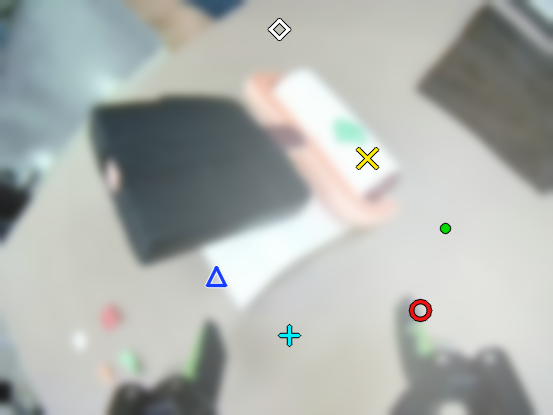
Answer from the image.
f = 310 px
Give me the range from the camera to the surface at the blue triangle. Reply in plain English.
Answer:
240mm from the camera.
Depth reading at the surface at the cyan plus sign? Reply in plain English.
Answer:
The depth is 231mm.
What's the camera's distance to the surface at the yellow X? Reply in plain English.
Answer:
It's about 188mm away.
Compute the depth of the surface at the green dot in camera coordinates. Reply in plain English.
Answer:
It's 243mm away.
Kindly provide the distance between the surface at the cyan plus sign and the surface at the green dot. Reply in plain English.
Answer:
approx 160mm
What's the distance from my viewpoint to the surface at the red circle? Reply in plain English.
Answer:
The depth is 230mm.
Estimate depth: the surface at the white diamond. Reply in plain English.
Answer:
Its depth is about 293mm.
